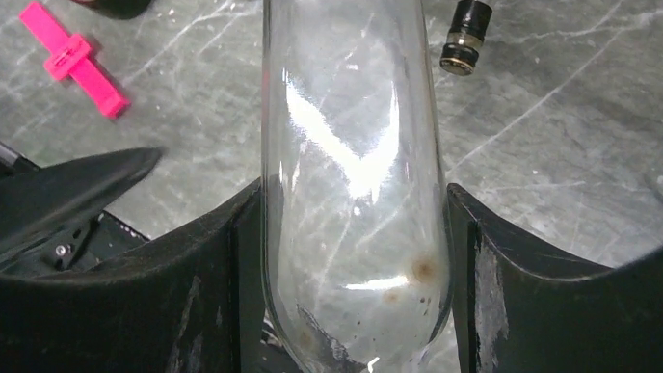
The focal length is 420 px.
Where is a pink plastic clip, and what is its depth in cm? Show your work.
Position in the image: (69, 62)
Edge pixels: (54, 77), (89, 45)
Span in pixels = √((89 − 54)² + (77 − 45)²) = 47 px
Actual span ≈ 4.9 cm
Distance from the camera = focal length × actual span ÷ span in pixels = 420 × 4.9 ÷ 47 = 43.8 cm
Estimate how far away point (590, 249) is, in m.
0.386
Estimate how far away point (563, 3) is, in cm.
40.9
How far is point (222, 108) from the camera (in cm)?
42.6
